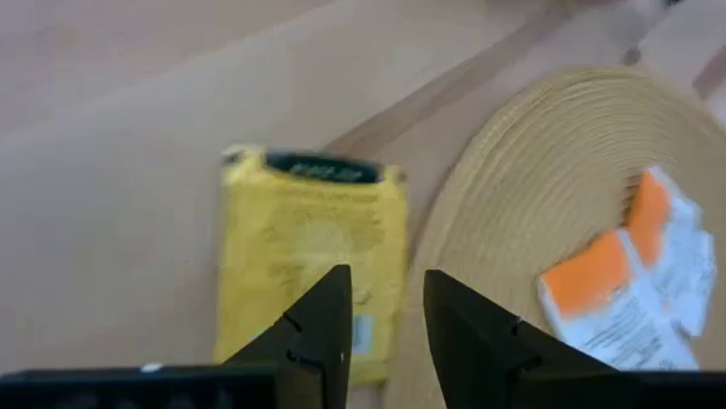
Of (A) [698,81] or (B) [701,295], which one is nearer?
(B) [701,295]

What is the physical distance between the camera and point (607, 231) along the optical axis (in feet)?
0.665

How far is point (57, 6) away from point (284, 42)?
6.4cm

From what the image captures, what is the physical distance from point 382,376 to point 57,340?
3.70 inches

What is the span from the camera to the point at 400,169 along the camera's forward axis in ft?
0.504

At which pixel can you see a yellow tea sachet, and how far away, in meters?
[313, 264], 0.129 meters

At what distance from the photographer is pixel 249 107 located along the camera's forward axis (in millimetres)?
130

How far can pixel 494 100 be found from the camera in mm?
183

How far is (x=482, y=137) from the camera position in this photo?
175 millimetres

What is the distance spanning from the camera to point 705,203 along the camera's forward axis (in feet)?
0.831

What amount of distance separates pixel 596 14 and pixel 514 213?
142mm

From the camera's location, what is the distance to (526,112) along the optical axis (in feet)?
0.625

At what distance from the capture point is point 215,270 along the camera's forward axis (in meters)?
0.118

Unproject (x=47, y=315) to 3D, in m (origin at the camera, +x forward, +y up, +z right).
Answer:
(0.098, -0.028, -0.079)

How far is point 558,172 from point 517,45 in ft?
0.210

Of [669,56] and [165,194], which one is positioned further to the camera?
[669,56]

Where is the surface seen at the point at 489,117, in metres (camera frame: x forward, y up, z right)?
(0.180, 0.038, 0.056)

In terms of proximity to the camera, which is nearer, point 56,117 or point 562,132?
point 56,117
